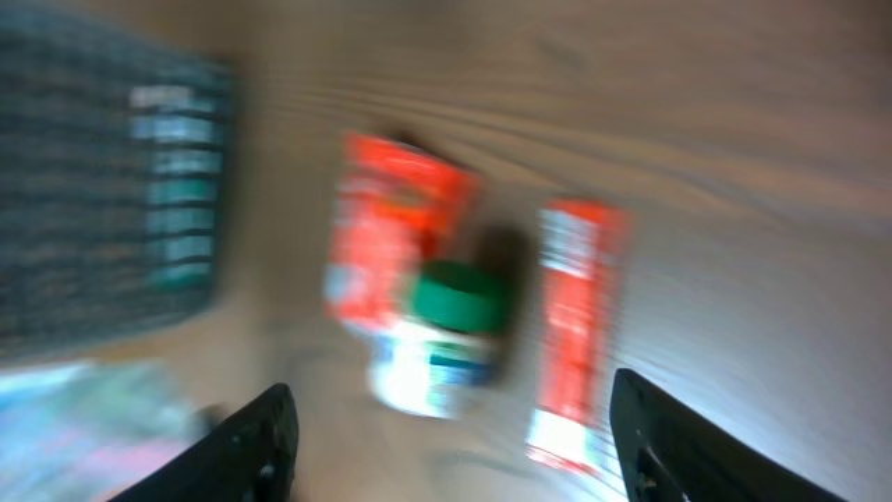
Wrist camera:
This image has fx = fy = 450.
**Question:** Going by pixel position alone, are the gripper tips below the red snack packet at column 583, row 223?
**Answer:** yes

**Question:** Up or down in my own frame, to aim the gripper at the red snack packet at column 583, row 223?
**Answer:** down

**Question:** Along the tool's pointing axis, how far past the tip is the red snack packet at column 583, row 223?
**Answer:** around 17.2 cm

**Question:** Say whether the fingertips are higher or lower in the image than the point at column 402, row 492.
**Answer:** higher

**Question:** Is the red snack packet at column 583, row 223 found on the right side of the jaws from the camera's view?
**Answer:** yes

